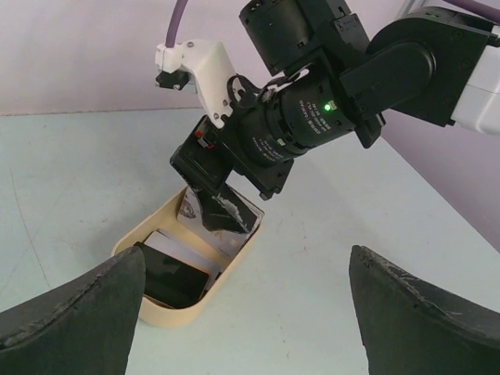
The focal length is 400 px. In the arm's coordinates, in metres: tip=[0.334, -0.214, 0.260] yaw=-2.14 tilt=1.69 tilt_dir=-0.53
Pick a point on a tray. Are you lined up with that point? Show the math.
Tray: at (174, 315)
Where the gripper would land, going straight down: below the picture
Error right in the picture ~ 0.003 m
Error up in the picture ~ 0.104 m
Picture right, in the arm's axes = (cos(yaw), sin(yaw)) = (cos(-2.14), sin(-2.14)) = (-0.539, -0.842)
Picture up, in the arm's axes = (-sin(yaw), cos(yaw)) = (0.842, -0.539)
Move = error right * picture right + error up * picture up = 0.003 * (-0.539, -0.842) + 0.104 * (0.842, -0.539) = (0.086, -0.059) m
New position = tip + move = (0.334, -0.214) + (0.086, -0.059) = (0.420, -0.273) m
Length of the move = sqrt(0.086**2 + (-0.059)**2) = 0.104 m
Lined up (within 0.02 m)? 0.104 >= 0.02, so no
